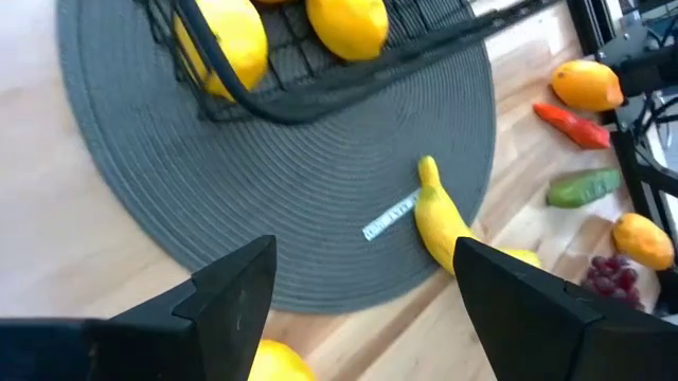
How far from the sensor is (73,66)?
185mm

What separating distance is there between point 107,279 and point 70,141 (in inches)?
3.07

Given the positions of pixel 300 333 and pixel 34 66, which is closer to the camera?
pixel 34 66

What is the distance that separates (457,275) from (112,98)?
20.3 centimetres

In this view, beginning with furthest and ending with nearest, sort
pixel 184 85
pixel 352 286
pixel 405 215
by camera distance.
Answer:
1. pixel 405 215
2. pixel 352 286
3. pixel 184 85

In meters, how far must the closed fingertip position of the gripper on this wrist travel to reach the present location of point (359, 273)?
0.17

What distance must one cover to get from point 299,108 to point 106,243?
0.485ft

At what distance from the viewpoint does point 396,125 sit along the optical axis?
0.30 meters

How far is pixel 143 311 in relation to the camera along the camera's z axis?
0.199 feet

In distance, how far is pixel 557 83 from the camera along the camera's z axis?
0.43 m

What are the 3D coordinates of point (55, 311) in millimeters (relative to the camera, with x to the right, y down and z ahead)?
(-148, 61, 176)

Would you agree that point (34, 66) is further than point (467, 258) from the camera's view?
Yes

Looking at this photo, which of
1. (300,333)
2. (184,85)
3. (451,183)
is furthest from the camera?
(451,183)

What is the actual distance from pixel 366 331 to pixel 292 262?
0.280 ft

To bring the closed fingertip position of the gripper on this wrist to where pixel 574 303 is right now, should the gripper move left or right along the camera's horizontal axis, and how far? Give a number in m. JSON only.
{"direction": "right", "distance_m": 0.035}

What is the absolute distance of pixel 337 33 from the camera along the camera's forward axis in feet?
0.78

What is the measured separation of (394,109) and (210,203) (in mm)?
173

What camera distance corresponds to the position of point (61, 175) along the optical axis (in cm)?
18.0

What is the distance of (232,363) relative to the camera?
7.3cm

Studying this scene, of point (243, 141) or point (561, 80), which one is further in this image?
point (561, 80)

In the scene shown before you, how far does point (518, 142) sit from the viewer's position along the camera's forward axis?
0.40m

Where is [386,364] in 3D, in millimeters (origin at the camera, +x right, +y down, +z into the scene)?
(37, 139, 277)

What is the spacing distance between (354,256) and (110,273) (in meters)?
0.16

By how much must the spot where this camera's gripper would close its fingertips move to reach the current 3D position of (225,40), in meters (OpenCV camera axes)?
(-0.071, -0.100, 0.070)

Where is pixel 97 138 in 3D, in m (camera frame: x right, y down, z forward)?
(-0.135, -0.031, 0.188)

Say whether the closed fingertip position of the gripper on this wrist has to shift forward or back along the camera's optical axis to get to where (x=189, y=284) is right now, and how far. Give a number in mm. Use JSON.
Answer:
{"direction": "back", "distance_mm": 38}

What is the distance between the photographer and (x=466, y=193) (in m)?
0.34
